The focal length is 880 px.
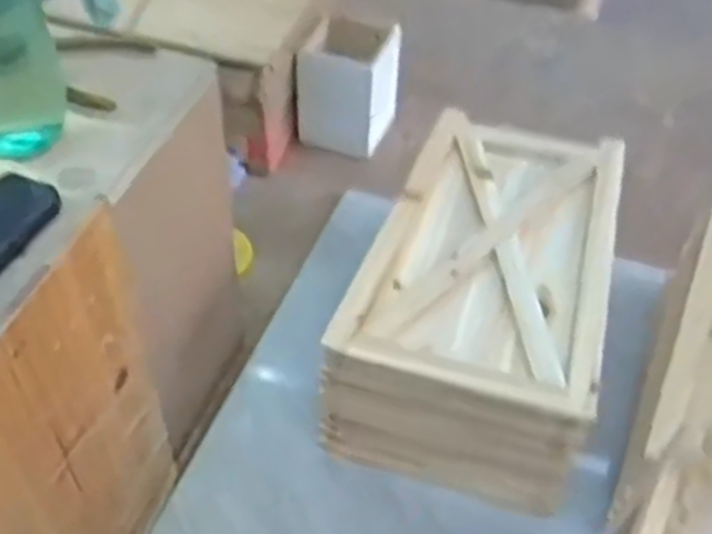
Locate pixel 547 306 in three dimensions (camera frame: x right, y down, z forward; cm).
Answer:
(17.6, 3.7, 83.6)

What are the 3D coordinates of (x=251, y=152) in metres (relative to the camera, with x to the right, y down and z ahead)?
(-0.142, -0.153, 1.192)

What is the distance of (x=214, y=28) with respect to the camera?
1114 millimetres

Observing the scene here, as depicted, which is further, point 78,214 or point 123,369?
point 123,369

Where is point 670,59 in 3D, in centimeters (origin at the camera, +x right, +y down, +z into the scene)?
(52.9, -34.9, 157.8)

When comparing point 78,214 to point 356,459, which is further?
point 356,459

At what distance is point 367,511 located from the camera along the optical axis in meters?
0.84

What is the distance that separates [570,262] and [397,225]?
0.558 ft

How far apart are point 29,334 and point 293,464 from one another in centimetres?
38.0

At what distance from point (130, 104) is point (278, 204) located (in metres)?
0.45

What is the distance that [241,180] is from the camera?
118.7cm

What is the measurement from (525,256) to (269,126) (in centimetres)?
44.2

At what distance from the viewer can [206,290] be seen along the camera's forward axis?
0.86m

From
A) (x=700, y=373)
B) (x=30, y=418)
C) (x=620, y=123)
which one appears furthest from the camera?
(x=620, y=123)

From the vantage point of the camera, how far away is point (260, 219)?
1.10m

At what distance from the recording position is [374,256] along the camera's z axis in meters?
0.87

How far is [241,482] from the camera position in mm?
868

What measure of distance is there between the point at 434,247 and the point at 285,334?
0.720 ft

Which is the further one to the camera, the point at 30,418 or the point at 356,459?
the point at 356,459

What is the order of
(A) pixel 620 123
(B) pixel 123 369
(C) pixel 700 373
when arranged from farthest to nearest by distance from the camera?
(A) pixel 620 123 > (C) pixel 700 373 > (B) pixel 123 369

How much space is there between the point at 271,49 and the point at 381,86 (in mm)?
258

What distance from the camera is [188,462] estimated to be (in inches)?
35.26

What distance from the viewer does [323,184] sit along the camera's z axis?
1.19 meters
